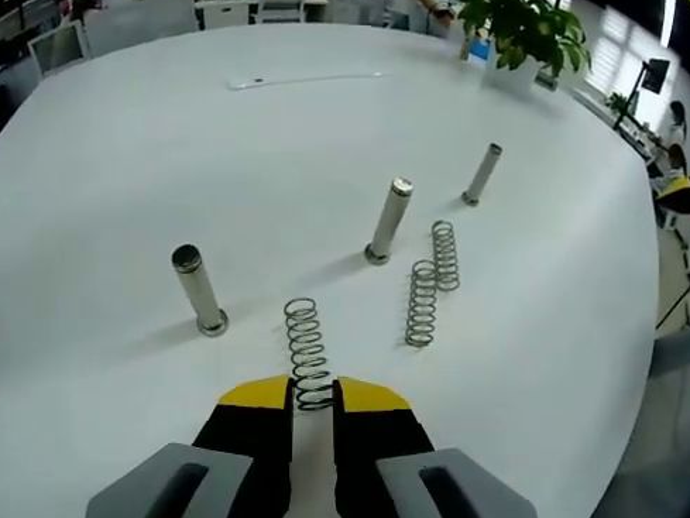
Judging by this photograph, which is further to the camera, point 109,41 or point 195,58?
point 109,41

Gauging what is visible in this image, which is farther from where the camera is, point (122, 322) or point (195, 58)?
point (195, 58)

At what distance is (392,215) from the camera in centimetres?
15.7

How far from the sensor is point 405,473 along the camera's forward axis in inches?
2.14

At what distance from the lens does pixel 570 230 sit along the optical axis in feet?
0.852

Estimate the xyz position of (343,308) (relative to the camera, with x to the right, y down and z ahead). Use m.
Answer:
(-0.001, 0.027, 0.164)

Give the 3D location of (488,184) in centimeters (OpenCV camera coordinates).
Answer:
(14.9, -7.4, 27.4)

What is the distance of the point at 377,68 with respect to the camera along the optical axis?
0.472m

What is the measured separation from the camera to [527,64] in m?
0.527

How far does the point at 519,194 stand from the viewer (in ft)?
0.911

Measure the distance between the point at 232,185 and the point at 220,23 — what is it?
2.769m

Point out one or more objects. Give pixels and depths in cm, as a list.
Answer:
- table [129,129]: 24.5 cm
- spring [309,349]: 14.6 cm

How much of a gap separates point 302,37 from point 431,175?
623mm

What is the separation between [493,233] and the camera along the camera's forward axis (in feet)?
0.745

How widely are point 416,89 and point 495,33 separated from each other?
0.350 meters

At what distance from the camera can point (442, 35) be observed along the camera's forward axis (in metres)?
1.067

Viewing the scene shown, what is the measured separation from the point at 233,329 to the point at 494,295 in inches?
6.55
